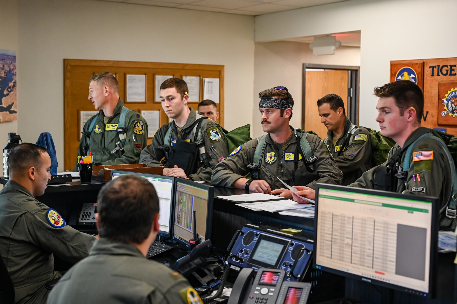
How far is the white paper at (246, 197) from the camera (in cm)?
281.1
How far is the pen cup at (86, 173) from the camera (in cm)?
334.4
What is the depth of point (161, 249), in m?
2.555
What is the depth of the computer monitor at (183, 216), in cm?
249.6
